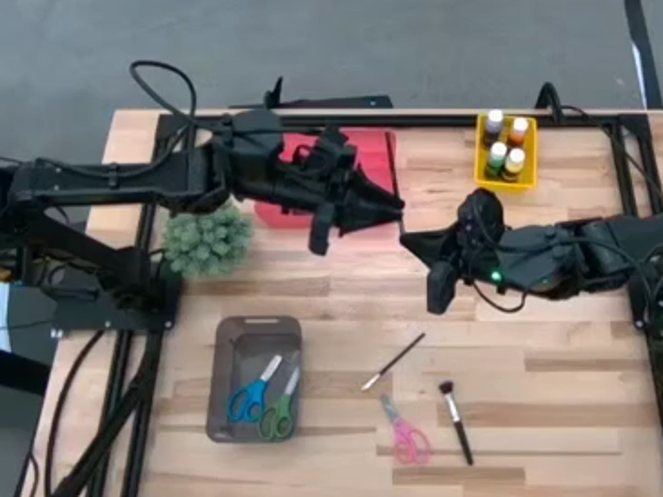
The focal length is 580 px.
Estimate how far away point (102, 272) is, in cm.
86.7
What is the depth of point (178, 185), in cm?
67.4
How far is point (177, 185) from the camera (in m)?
0.673
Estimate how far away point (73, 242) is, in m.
0.796
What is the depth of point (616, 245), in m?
0.629
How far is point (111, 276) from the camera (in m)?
0.877
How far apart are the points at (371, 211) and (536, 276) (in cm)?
21.4
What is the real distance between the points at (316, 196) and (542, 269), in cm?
27.4
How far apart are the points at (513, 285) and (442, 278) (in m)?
0.094
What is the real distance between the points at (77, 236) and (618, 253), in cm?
70.7
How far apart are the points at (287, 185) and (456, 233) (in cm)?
21.4
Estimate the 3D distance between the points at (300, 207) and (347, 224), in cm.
6.1
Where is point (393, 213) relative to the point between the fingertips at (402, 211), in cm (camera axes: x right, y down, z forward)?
-1.1, 0.2, -1.9
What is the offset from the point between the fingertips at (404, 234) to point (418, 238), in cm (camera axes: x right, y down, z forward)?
1.8, 0.3, -2.4
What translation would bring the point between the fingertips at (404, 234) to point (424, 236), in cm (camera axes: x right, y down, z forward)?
2.4, 0.1, -2.3
